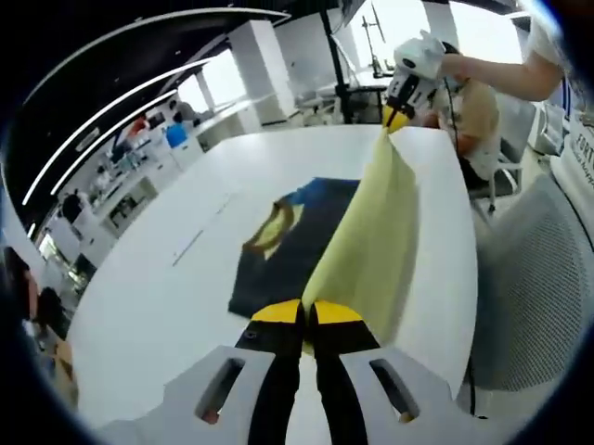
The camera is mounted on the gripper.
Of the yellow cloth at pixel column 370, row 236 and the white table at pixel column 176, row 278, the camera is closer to the yellow cloth.
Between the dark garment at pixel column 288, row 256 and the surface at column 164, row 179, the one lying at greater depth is the surface at column 164, row 179.
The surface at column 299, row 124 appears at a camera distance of 3333 mm.
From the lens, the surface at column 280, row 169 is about 566 mm away.
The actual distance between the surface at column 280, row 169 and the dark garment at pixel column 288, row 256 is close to 325 mm.
